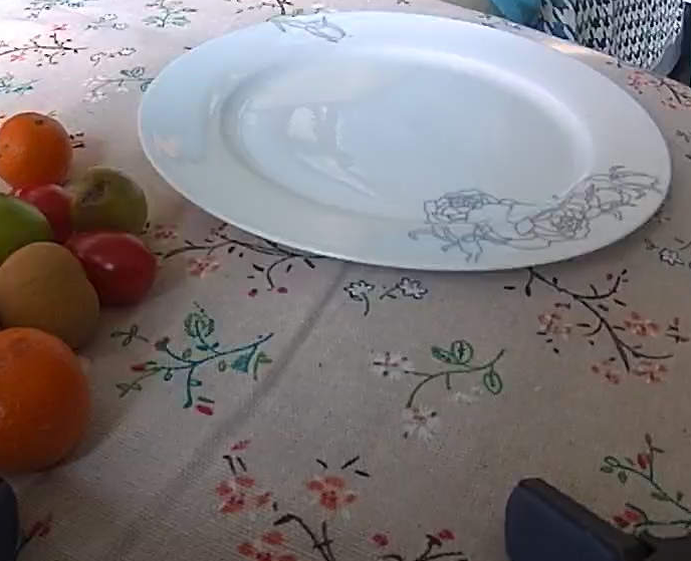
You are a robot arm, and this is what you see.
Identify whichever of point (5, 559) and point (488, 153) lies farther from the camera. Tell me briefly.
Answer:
Comparing point (5, 559) with point (488, 153), the object at greater depth is point (488, 153).
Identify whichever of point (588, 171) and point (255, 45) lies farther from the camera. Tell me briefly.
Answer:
Comparing point (588, 171) with point (255, 45), the object at greater depth is point (255, 45).
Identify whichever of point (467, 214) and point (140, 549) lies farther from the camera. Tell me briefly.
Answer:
Comparing point (467, 214) with point (140, 549), the object at greater depth is point (467, 214).
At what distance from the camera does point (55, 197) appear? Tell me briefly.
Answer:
Point (55, 197) has a depth from the camera of 22.7 cm.
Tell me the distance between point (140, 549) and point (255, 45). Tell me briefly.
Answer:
A string stretched from point (140, 549) to point (255, 45) would measure 25.2 cm.
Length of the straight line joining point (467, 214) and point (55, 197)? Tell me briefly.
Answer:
Taking depth into account, point (467, 214) and point (55, 197) are 13.5 cm apart.
